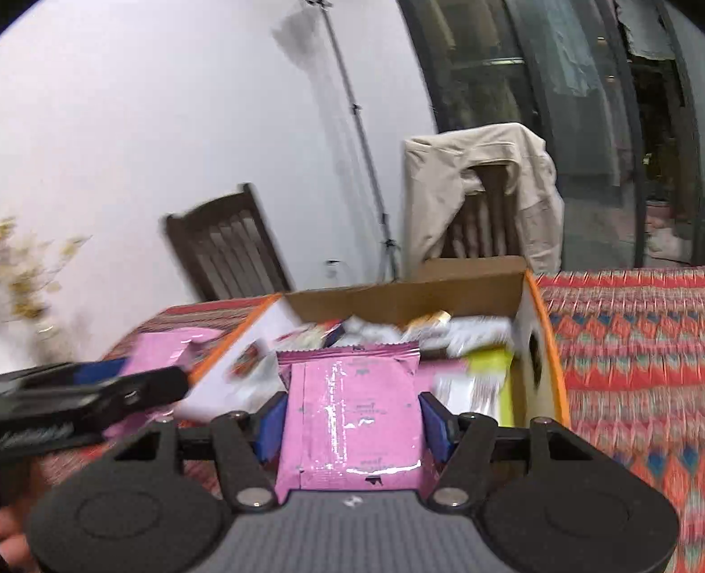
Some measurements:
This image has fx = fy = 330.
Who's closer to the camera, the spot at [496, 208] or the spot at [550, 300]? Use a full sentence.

Comparing how far the spot at [496, 208] and the spot at [550, 300] are from the camera, the nearer is the spot at [550, 300].

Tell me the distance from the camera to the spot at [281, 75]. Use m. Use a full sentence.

The camera sees the spot at [281, 75] at a depth of 1.352 m.

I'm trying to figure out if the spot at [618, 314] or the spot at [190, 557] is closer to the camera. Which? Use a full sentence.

Looking at the spot at [618, 314] and the spot at [190, 557], the camera sits closer to the spot at [190, 557].

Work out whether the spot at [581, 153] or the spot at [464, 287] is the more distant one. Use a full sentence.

Seen from the camera, of the spot at [581, 153] and the spot at [464, 287] the further one is the spot at [581, 153].

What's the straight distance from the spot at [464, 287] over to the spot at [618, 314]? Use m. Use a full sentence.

The real-world distance between the spot at [464, 287] and the spot at [618, 314] is approximately 0.204 m.

